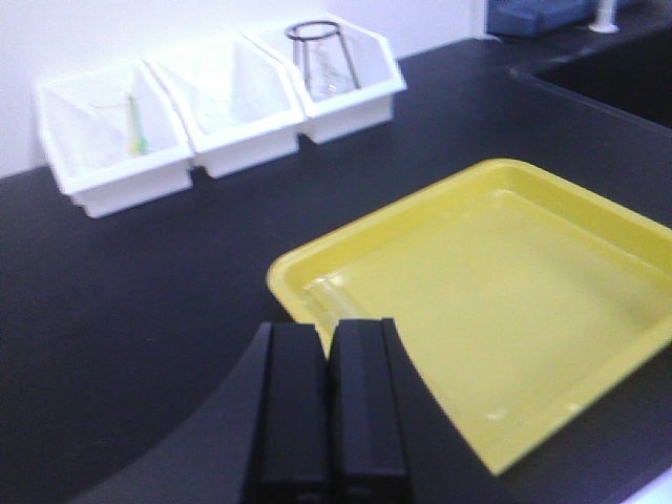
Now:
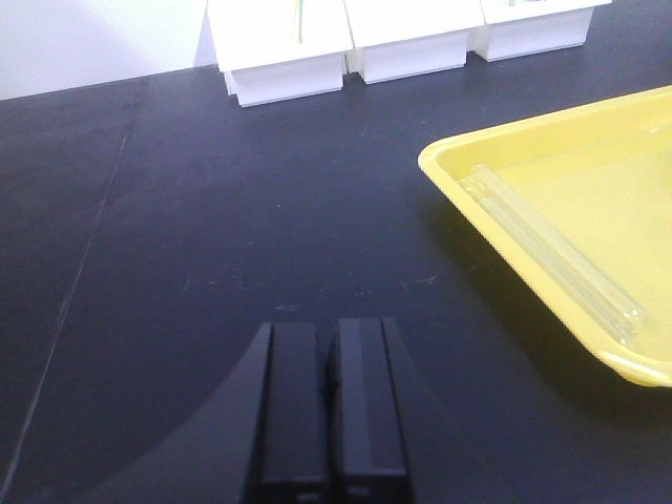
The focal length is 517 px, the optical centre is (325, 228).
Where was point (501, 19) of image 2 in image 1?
[320, 114]
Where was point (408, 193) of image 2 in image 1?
[265, 306]
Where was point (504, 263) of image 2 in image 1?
hidden
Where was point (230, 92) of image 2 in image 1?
[77, 203]
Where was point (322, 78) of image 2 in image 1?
[171, 180]
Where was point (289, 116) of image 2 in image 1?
[143, 225]
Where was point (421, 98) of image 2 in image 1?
[264, 192]
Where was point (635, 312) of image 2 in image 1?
hidden
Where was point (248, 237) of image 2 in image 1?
[125, 381]
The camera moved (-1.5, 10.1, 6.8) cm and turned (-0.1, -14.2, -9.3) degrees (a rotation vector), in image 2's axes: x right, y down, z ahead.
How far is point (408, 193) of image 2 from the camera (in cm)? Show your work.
Same point in image 1: (265, 306)
Lens distortion: small
Corrected for the turn = (265, 306) rotated by (0.1, 14.2, 9.3) degrees = (381, 305)
Parallax in y = 305 - 193 = 112 px
Pixels from centre = 305 - 228 = 77 px
Depth = (focal length * move down - pixels from centre * move ahead) / parallax = (517 * 10.1 - 77 * 6.8) / 112 = (5221.7 - 523.6) / 112 = 4698.1 / 112 = 41.9 cm
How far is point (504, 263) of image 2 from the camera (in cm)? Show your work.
Same point in image 1: hidden, so can't triangulate
Depth by eye: about 33.9 cm
